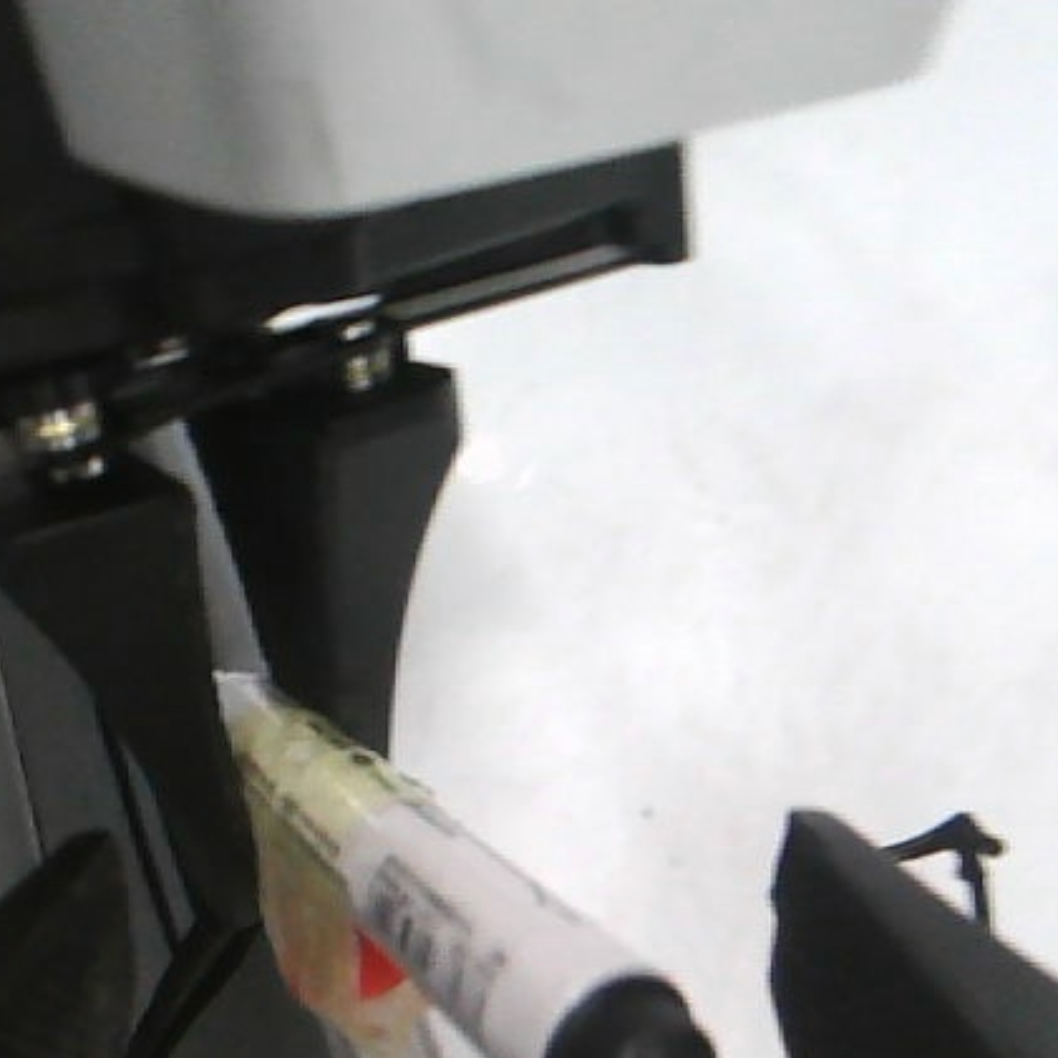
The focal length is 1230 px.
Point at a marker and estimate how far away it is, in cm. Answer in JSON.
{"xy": [588, 1031], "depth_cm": 10.0}
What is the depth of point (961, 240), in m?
0.30
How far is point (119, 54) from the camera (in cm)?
9.6
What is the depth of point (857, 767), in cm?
26.6
